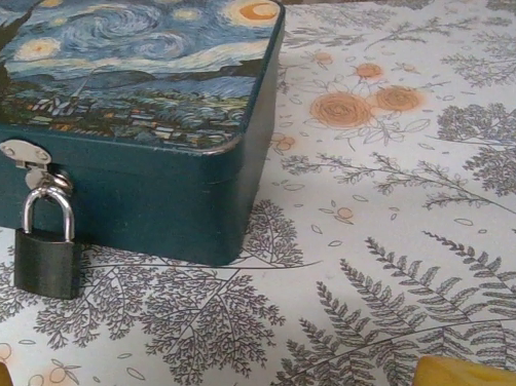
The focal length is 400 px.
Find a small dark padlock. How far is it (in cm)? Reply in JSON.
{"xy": [47, 258], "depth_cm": 17.9}
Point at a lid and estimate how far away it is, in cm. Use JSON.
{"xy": [157, 71], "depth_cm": 17.4}
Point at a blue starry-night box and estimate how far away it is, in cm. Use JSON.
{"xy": [133, 102], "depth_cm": 16.1}
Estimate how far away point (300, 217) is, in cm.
21.4
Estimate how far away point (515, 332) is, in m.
0.166
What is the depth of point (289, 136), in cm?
25.7
